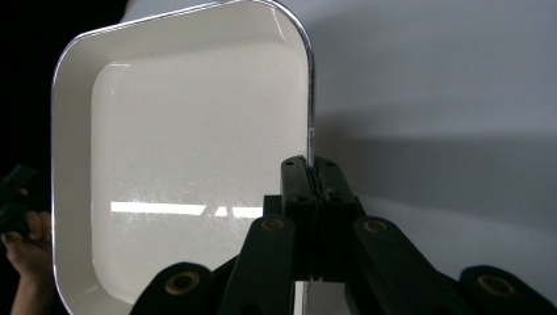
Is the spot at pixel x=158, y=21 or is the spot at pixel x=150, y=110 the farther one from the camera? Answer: Probably the spot at pixel x=150, y=110.
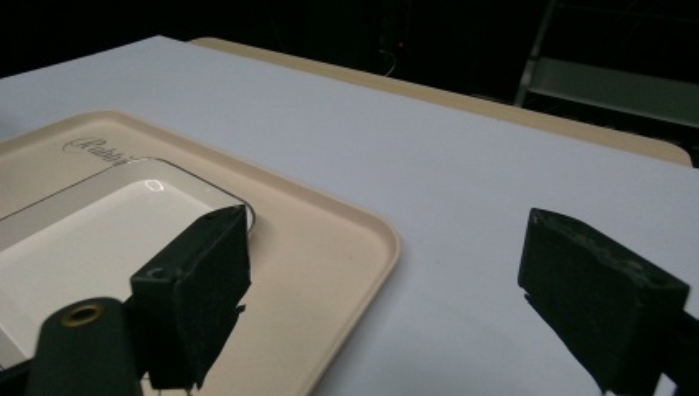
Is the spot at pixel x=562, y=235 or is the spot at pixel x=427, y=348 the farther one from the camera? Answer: Probably the spot at pixel x=427, y=348.
